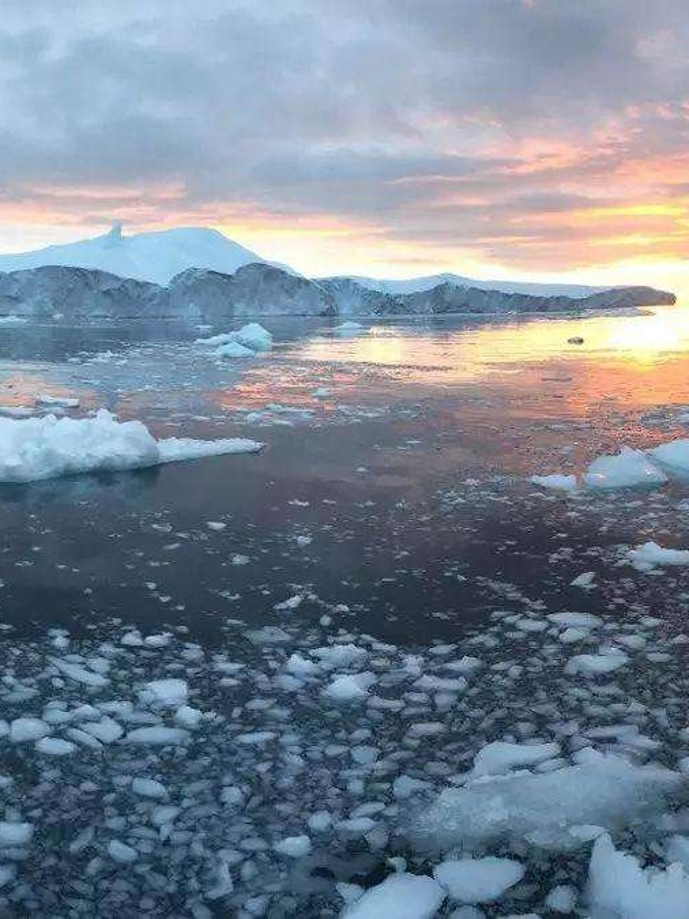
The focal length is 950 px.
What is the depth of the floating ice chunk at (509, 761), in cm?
347.9
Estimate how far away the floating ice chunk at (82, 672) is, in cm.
416.8
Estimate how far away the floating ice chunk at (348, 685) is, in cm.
402.7
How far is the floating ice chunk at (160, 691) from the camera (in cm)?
397.5
